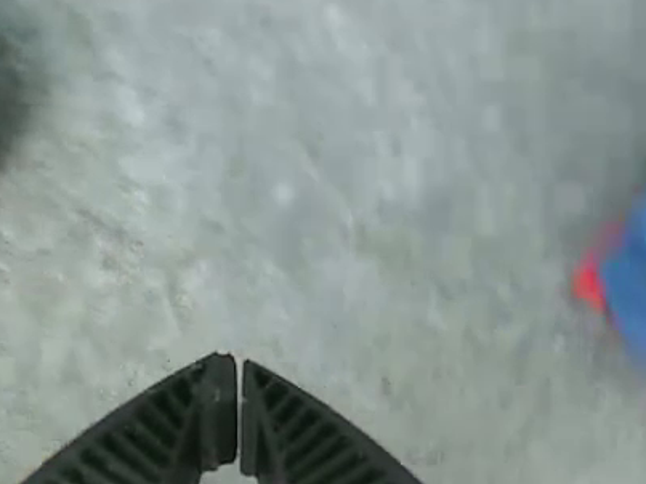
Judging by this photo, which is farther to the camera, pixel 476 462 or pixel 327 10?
pixel 476 462

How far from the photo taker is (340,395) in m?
0.246

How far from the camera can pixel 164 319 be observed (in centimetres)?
23.3

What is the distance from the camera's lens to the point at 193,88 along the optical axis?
208 mm

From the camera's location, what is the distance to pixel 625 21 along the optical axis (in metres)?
0.209

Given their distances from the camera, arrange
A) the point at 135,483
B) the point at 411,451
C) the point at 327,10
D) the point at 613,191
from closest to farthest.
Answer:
the point at 135,483
the point at 327,10
the point at 613,191
the point at 411,451

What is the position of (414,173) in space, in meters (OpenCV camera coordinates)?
(0.028, -0.021, 0.221)

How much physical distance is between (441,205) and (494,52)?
0.047 m

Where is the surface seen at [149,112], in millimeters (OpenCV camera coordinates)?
(-50, -38, 209)

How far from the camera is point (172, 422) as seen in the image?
114 mm

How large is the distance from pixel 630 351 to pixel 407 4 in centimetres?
13.7

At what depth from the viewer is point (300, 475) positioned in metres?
0.102

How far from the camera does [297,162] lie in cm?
21.7

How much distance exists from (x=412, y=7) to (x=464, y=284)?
0.087 meters

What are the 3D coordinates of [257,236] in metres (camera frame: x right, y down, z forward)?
(-0.021, -0.002, 0.225)

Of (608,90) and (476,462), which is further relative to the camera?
(476,462)

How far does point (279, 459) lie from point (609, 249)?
14.8 centimetres

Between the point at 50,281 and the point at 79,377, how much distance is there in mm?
36

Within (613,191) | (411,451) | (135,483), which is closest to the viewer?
(135,483)

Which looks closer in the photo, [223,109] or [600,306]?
[223,109]

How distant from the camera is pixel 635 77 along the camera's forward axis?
214 mm

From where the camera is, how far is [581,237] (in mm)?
231

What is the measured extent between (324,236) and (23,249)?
9.4cm
